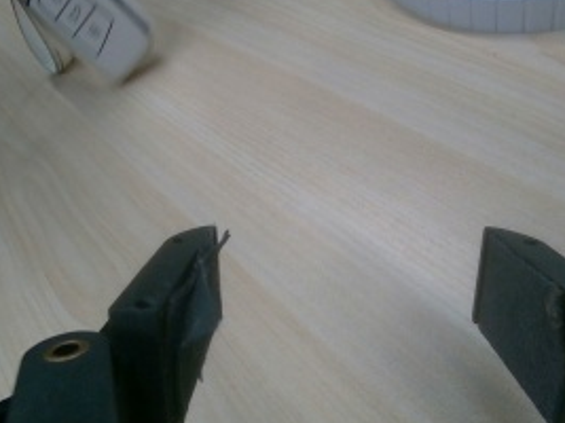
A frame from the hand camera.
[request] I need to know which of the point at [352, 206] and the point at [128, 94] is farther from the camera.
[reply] the point at [128, 94]
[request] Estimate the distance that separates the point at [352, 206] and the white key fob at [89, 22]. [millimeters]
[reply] 180 mm
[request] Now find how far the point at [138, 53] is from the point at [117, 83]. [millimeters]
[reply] 25 mm
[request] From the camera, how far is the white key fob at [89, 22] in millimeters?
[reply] 250 mm
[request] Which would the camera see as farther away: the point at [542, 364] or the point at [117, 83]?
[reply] the point at [117, 83]
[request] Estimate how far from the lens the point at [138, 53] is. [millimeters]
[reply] 257 mm
